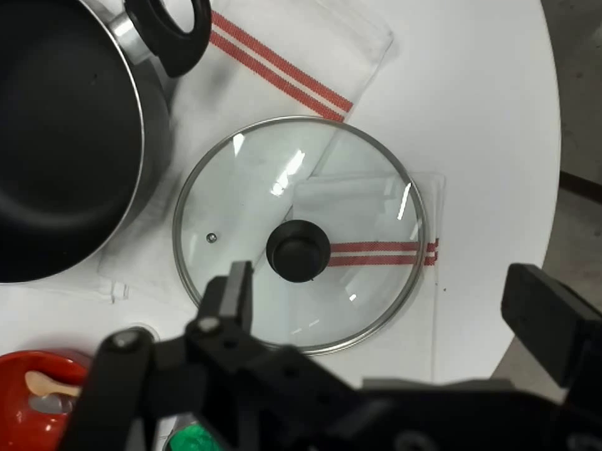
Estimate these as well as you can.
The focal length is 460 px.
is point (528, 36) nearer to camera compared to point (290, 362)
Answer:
No
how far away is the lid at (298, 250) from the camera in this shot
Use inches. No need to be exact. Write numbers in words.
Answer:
Sixteen inches
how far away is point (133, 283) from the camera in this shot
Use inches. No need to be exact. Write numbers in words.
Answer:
Eighteen inches
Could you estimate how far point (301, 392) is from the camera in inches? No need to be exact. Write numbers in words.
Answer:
Three inches
